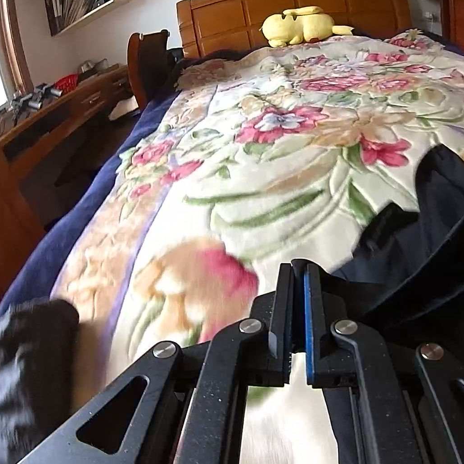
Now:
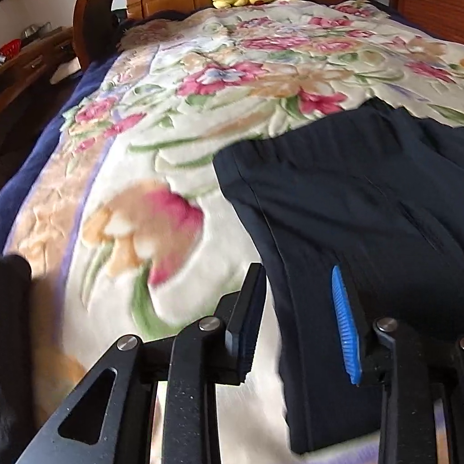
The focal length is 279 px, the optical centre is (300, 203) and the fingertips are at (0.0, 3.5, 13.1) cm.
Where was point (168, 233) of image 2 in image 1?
[221, 298]
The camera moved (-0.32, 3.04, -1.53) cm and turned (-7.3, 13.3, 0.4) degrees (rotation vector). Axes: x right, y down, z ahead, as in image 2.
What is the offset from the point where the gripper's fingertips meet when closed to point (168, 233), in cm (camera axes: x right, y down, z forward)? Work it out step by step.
In image 1: (221, 298)
Lens distortion: too large to triangulate
Estimated depth: about 24.6 cm
Right of the camera: about -12.6 cm
Down from the camera: about 2.9 cm
Offset = (right, down, depth) - fingertips = (-12.6, 2.9, 24.6) - (0.0, 3.5, 13.1) = (-12.6, -0.6, 11.5) cm
Between the fingers? no
